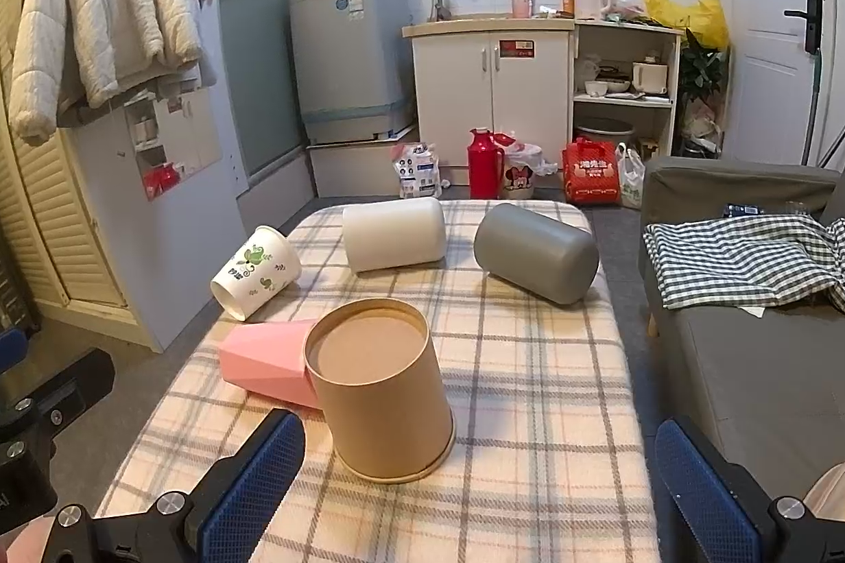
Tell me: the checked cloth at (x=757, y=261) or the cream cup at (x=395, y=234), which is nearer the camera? That's the cream cup.
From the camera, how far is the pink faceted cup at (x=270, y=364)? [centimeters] 26.7 cm.
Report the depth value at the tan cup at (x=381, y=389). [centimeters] Its depth is about 20.7 cm.
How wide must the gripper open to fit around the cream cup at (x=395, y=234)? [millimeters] Roughly 70 mm.
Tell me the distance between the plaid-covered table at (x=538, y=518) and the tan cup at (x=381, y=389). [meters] It comes to 0.120 m.
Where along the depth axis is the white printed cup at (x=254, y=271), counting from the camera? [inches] Close to 14.7 in.
